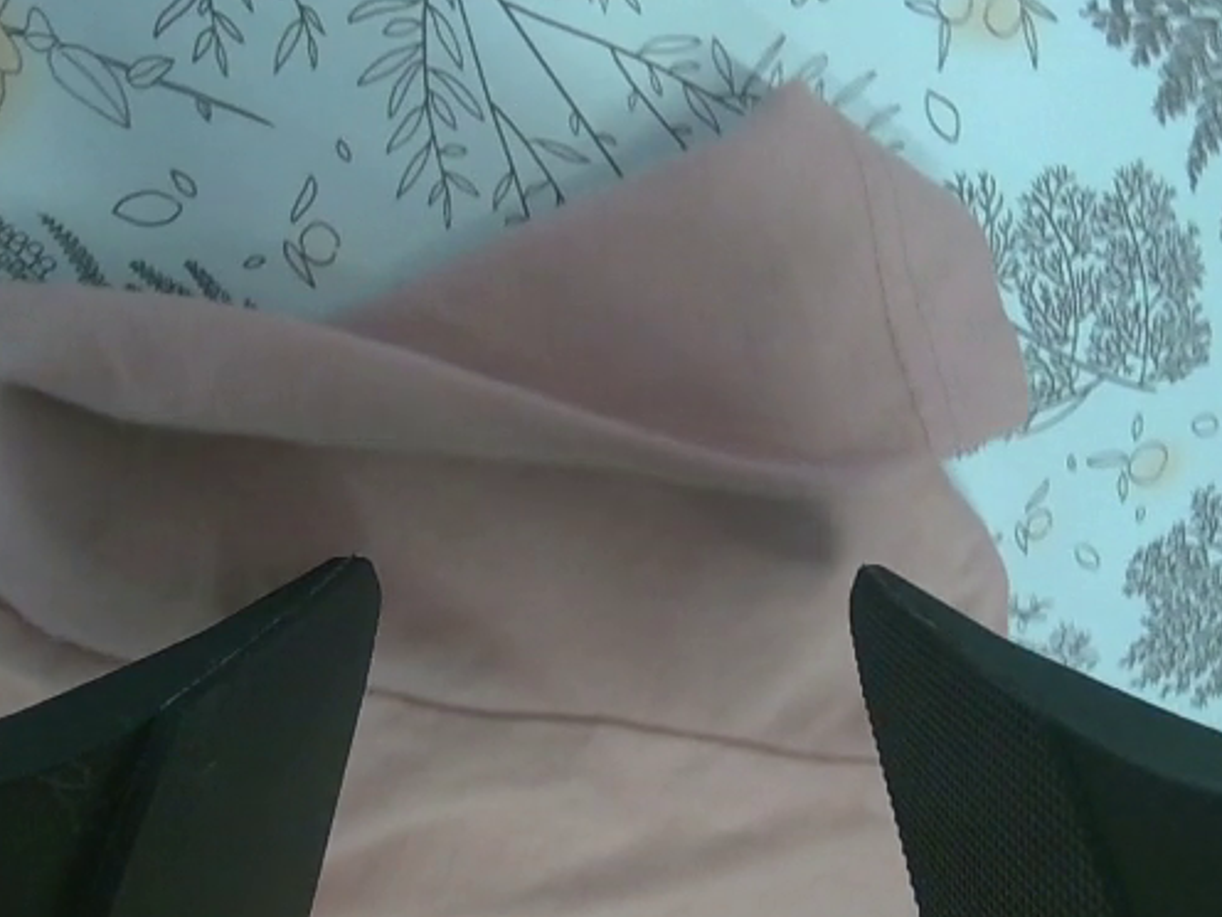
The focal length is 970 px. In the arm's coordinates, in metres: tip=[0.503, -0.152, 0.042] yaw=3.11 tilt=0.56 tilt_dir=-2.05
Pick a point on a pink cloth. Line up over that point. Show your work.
Pink cloth: at (619, 449)
Spot straight below the gripper: (573, 526)
Error right in the picture ≈ 0.008 m
Error up in the picture ≈ 0.015 m
Picture right, in the arm's axes = (cos(yaw), sin(yaw)) = (cos(3.11), sin(3.11)) = (-1.000, 0.032)
Picture up, in the arm's axes = (-sin(yaw), cos(yaw)) = (-0.032, -1.000)
Move = error right × picture right + error up × picture up = 0.008 × (-1.000, 0.032) + 0.015 × (-0.032, -1.000) = (-0.008, -0.015) m
Goal = tip + move = (0.503, -0.152) + (-0.008, -0.015) = (0.495, -0.167) m
Distance to move = √((-0.008)² + (-0.015)²) = 0.017 m
Lined up before the move (within 0.02 m)? 0.017 < 0.02, so yes
